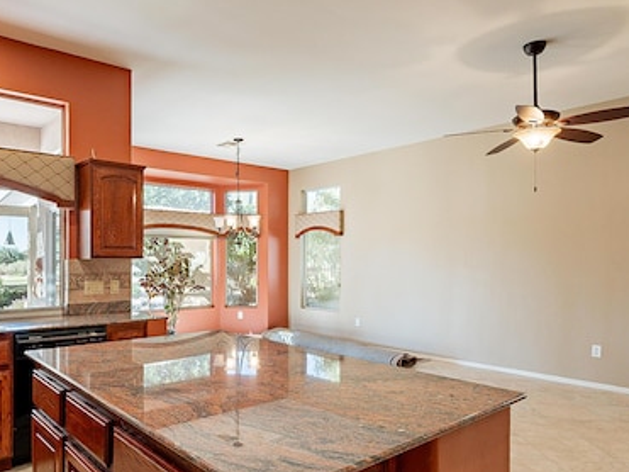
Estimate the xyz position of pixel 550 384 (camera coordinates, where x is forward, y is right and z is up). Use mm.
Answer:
(5475, 2467, -1608)

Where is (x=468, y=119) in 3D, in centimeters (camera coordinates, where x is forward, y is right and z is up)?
(594, 172, 132)

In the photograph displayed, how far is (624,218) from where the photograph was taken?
17.3 ft

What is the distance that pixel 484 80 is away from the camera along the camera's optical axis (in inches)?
184

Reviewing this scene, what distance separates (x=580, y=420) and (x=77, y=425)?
4154 mm

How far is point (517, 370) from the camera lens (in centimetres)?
592

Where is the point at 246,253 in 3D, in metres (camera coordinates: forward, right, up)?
(8.24, -1.23, -0.32)

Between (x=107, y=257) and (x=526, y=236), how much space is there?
15.2 ft

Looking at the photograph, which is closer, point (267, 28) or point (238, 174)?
point (267, 28)

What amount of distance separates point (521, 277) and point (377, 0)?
12.8ft

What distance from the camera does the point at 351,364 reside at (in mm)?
2024

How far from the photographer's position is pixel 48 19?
120 inches

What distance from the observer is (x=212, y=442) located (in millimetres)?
1072

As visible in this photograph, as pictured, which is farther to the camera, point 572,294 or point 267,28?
point 572,294

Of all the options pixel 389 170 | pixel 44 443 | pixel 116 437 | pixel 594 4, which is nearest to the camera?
pixel 116 437

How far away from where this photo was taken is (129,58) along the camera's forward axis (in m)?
3.73

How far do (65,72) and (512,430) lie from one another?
4.44 m

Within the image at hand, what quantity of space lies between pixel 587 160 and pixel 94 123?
4.92 meters

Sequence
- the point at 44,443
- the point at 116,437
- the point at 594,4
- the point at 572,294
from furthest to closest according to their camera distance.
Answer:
the point at 572,294 > the point at 594,4 > the point at 44,443 > the point at 116,437

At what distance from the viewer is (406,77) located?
449 centimetres

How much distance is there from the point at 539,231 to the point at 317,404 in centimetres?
506

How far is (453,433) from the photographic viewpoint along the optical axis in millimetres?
1375

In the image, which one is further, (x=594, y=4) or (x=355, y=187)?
(x=355, y=187)
